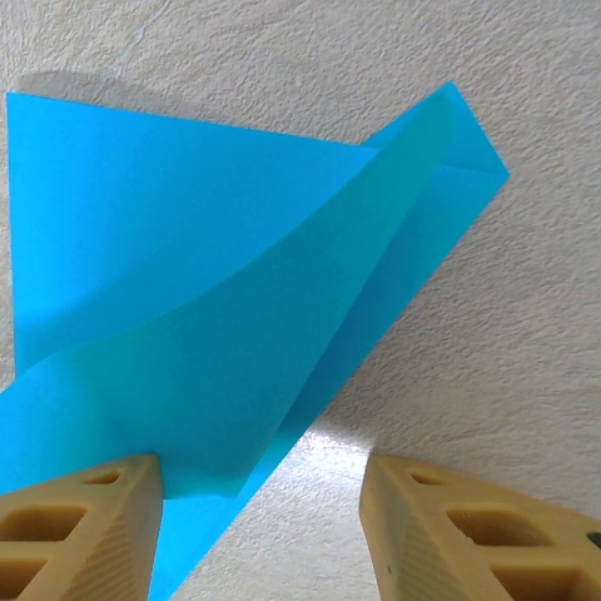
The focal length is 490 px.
How far should you strafe to line up with the paper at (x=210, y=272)?
Just about 0.010 meters to the left.

What depth does the camera see the paper at?
I'd say 0.084 meters.

